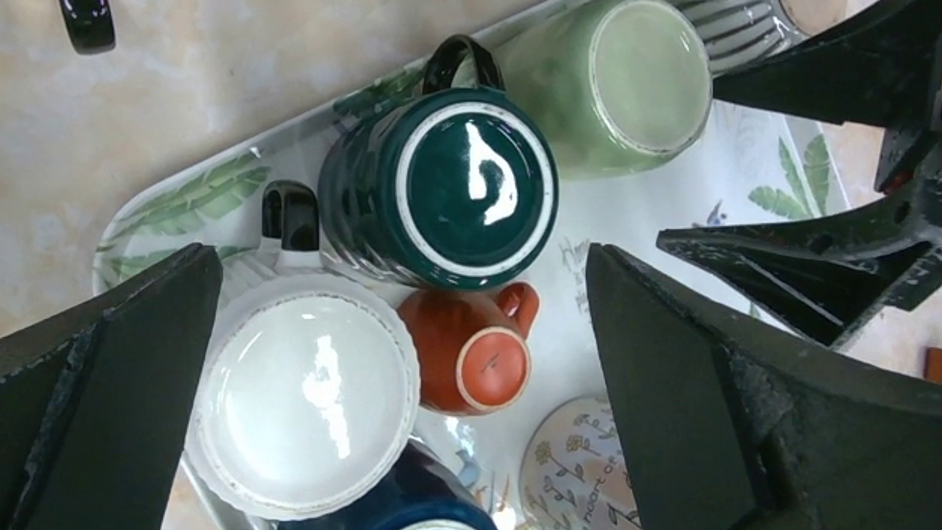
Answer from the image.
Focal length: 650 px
If I drag the light green mug at <607, 77> straight away from the teal mug at <439, 171>, which way does it move in the image, left or right?
Right.
If a vertical line swept across the image from left to right, which would it hit last: the teal mug at <439, 171> or the light green mug at <607, 77>?
The light green mug.
